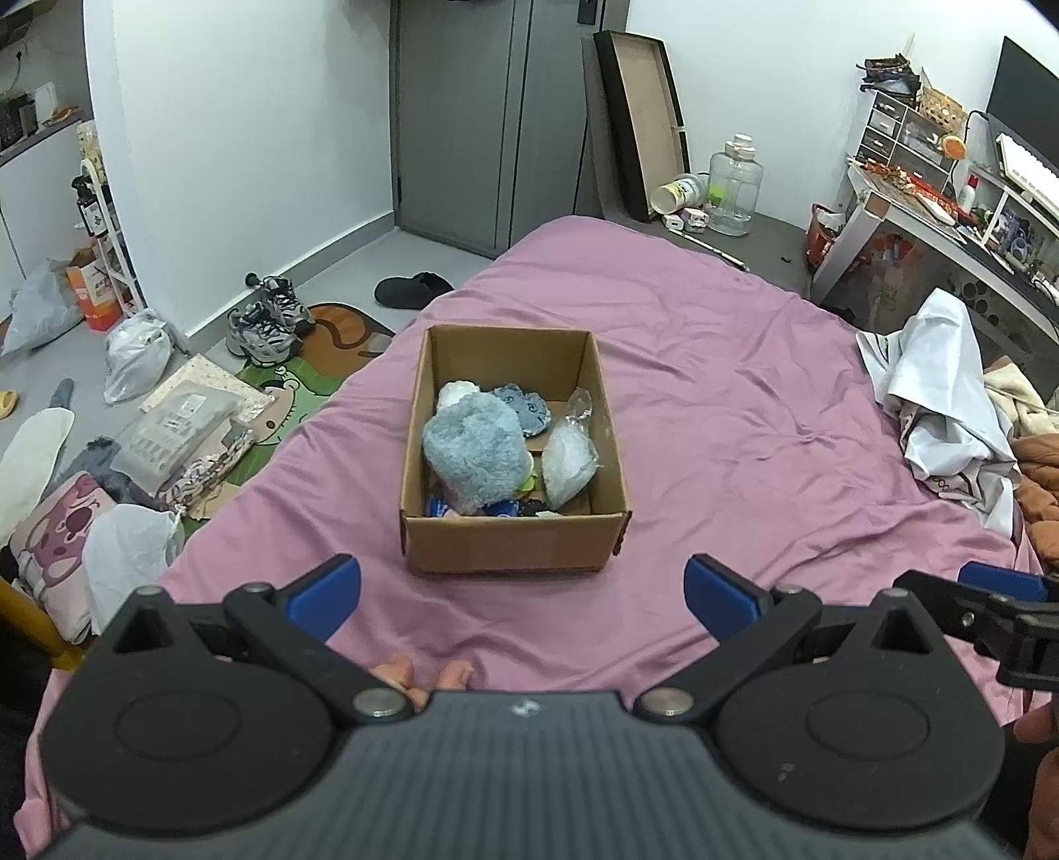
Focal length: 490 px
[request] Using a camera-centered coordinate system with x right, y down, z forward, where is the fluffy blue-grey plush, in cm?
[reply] (-3.9, 0.1, 36.7)
